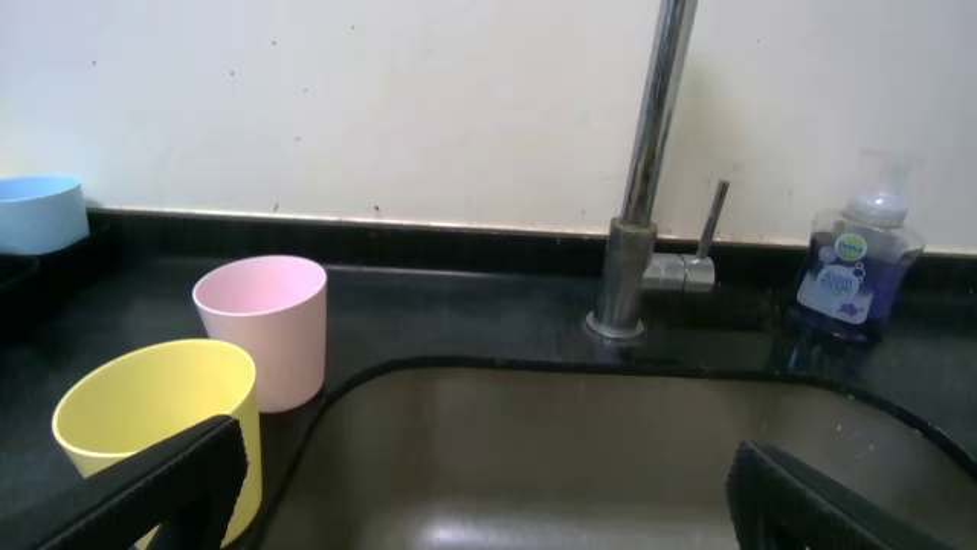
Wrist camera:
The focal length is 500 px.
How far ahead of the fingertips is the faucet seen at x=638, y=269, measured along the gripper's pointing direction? 24.9 centimetres ahead.
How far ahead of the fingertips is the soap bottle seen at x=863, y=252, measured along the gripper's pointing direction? 28.0 centimetres ahead.
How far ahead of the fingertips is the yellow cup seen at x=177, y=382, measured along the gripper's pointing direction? 9.8 centimetres ahead.
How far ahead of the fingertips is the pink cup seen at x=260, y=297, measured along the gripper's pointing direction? 18.6 centimetres ahead.
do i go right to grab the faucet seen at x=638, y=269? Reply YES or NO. YES
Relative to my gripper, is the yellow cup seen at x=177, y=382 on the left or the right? Left.
